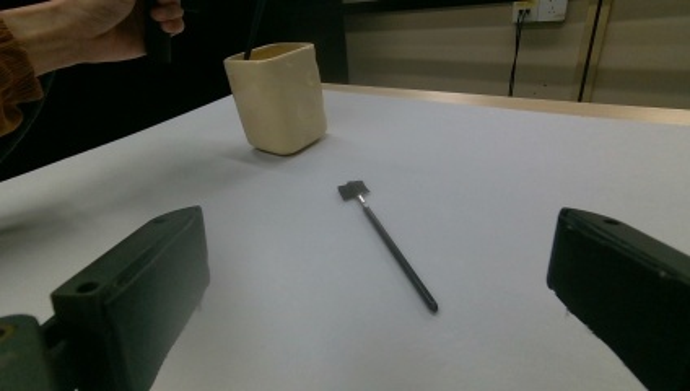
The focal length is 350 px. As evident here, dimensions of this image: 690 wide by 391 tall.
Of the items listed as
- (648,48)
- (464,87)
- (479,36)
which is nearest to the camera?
(648,48)

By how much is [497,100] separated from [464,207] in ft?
1.008

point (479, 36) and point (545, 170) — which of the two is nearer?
point (545, 170)

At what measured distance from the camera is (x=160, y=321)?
6.9cm

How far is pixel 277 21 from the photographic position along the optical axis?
1.062 meters

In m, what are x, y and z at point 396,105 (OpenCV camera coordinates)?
(0.075, -0.130, 0.505)

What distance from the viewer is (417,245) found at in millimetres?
255

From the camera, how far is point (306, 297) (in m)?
0.230

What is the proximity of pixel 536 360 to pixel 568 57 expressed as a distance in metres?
1.427

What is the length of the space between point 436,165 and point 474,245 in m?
0.118

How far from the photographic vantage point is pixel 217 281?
256mm

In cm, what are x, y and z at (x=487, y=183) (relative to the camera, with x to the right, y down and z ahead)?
(12.5, -1.1, 30.8)

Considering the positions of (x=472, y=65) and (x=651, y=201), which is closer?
(x=651, y=201)

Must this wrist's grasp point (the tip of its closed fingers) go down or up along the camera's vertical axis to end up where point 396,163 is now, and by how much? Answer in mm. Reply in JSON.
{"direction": "up", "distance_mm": 42}

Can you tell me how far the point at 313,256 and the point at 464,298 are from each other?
10.9cm

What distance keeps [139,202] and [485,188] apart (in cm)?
34.6

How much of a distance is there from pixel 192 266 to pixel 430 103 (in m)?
0.461

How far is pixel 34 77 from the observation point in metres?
0.329

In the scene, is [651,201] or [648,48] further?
[648,48]

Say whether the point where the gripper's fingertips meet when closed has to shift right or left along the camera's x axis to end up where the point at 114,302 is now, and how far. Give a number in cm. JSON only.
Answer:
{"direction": "left", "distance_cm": 4.6}

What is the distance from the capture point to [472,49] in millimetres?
1426

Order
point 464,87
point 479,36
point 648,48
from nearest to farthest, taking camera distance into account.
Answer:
point 648,48 < point 479,36 < point 464,87

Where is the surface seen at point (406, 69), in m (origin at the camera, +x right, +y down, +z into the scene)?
(0.289, -0.590, 1.637)

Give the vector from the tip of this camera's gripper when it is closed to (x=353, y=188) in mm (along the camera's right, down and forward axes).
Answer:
(1, -16, 218)

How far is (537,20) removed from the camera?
1.242m

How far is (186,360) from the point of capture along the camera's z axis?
0.203 m

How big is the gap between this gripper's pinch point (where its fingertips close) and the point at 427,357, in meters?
0.109
